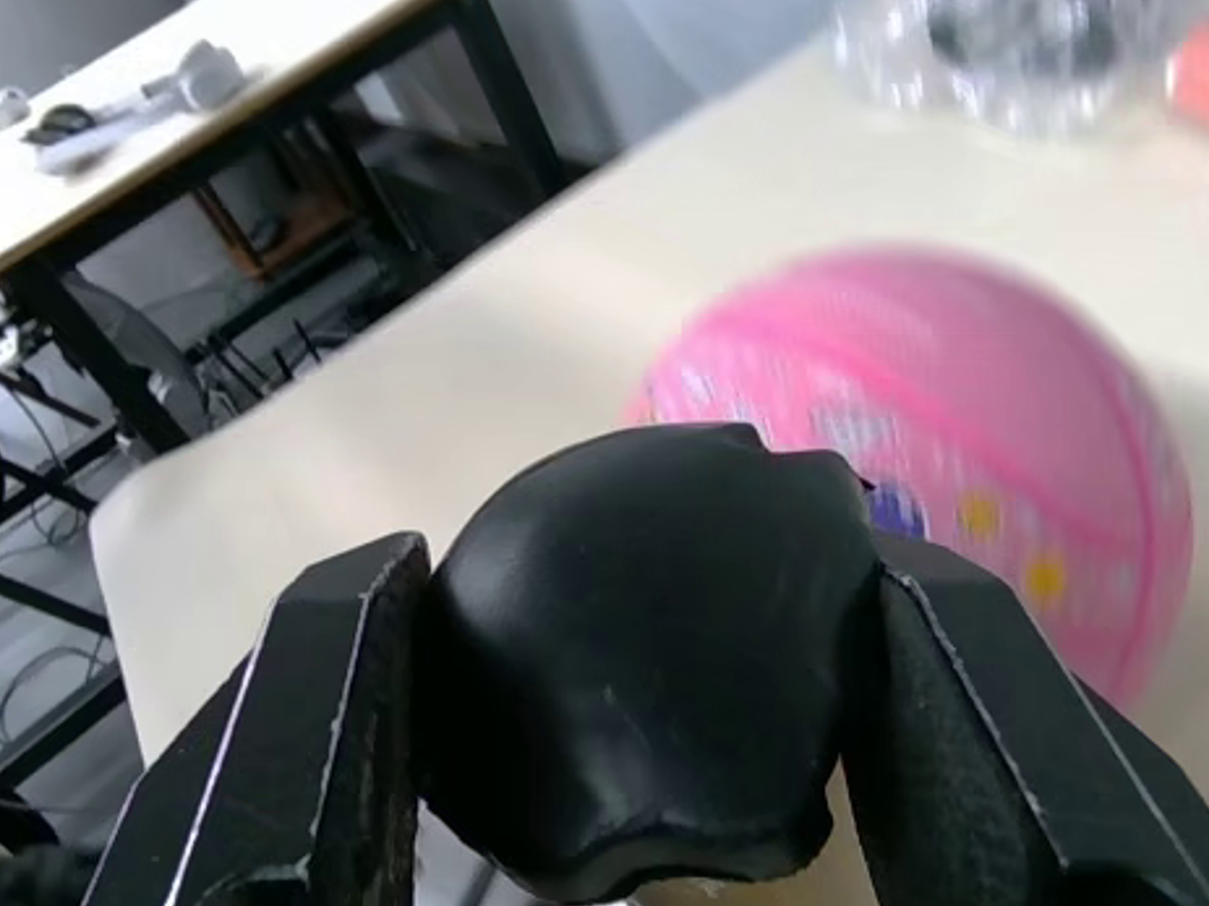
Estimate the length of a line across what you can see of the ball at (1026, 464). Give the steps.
True size ≈ 13.9 cm
Endpoints: (740, 289), (1190, 564)
Size in the image = sqrt((1190 - 740)^2 + (564 - 289)^2) = 527 px
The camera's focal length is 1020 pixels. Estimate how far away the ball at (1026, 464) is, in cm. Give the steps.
Depth = focal length * true size / size in the image = 1020 * 13.9 / 527 = 26.9 cm
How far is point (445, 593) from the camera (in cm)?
8.9
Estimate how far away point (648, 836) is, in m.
0.071
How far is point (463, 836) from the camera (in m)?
0.086
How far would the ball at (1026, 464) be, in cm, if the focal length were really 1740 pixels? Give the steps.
Depth = focal length * true size / size in the image = 1740 * 13.9 / 527 = 45.9 cm
